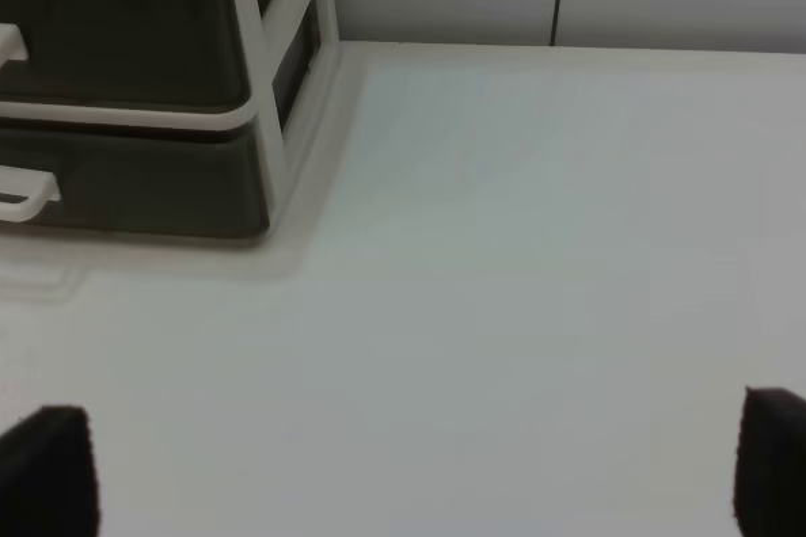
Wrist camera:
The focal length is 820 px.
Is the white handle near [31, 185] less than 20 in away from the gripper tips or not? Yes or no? yes
